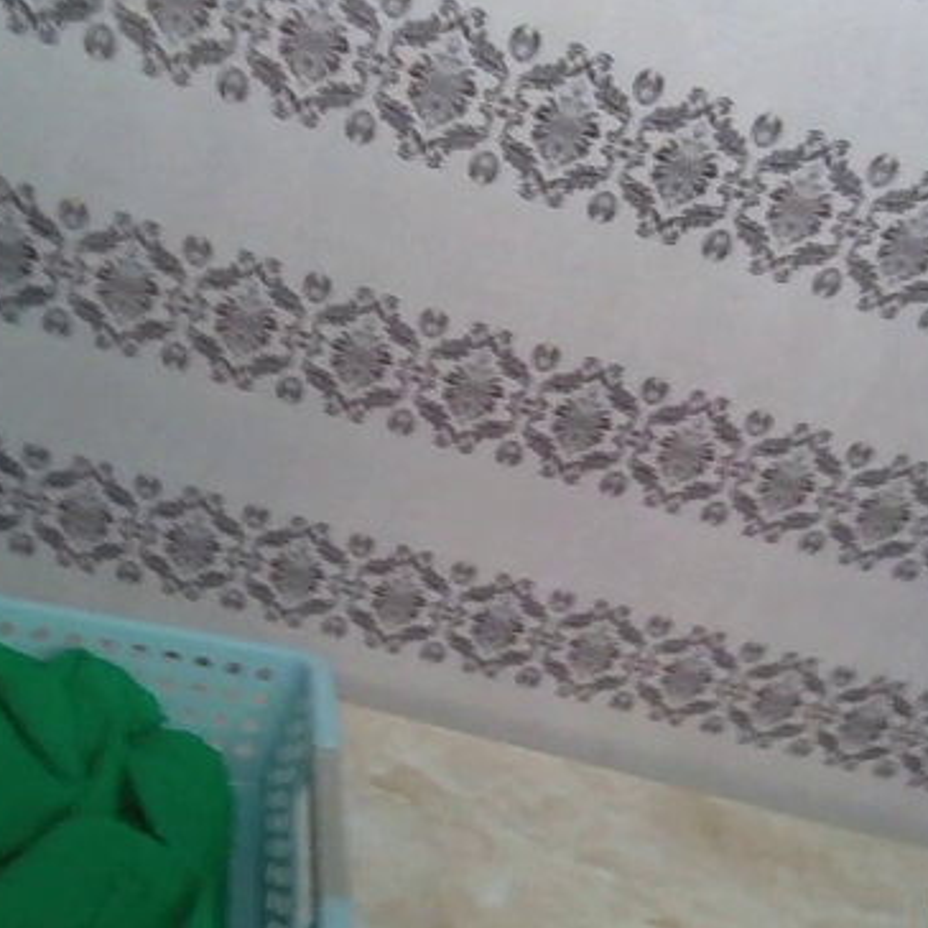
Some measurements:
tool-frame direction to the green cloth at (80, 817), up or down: Down.
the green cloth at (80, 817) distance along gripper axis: 193 millimeters.
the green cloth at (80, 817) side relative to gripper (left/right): Left.
